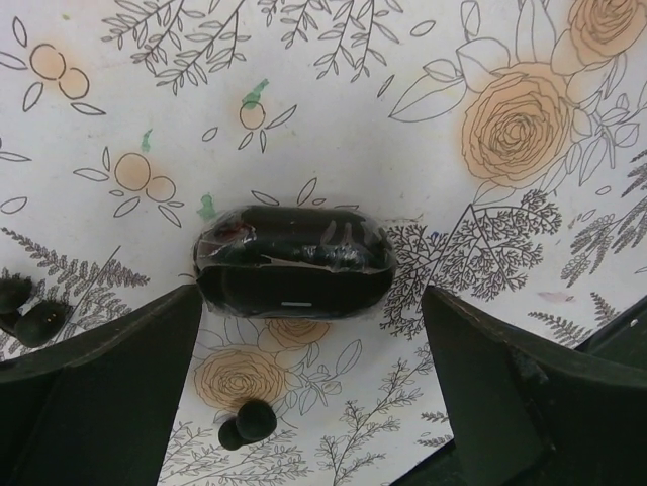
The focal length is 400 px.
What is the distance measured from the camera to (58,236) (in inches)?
5.32

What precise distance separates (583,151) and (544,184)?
17 mm

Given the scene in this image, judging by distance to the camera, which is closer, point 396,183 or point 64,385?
point 64,385

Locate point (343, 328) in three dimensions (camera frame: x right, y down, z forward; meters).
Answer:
(0.012, 0.034, 0.166)

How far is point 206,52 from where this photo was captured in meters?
0.114

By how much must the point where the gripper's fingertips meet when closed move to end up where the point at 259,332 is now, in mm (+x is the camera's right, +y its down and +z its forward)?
(-22, 17, 13)

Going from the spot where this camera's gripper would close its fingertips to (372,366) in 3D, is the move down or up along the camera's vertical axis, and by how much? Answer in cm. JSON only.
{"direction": "down", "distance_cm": 3.5}

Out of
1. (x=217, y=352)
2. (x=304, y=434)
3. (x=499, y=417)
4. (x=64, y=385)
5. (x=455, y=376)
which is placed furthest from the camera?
(x=304, y=434)

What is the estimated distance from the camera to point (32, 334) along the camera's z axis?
13.7 cm

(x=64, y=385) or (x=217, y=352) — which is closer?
(x=64, y=385)

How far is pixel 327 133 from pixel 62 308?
0.379 ft

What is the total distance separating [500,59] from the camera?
0.404ft

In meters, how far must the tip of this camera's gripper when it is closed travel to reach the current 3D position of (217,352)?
0.050

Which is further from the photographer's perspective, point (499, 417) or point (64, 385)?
point (499, 417)

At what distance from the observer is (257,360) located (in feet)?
0.555

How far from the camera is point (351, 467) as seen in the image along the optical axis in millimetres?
210

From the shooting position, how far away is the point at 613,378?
0.229 ft

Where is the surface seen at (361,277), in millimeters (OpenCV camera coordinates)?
(14, 10, 125)

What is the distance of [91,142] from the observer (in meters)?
0.122

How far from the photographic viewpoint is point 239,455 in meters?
0.196

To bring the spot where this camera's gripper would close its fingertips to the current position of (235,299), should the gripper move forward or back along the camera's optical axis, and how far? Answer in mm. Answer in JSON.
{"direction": "back", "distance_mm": 24}

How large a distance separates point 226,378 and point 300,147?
0.105m

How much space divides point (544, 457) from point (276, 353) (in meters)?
0.113

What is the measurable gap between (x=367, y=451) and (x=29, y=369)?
0.176m

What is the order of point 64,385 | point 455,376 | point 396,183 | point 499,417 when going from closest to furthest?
1. point 64,385
2. point 499,417
3. point 455,376
4. point 396,183

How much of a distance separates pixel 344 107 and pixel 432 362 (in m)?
0.120

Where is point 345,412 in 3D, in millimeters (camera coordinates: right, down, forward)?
(14, 79, 189)
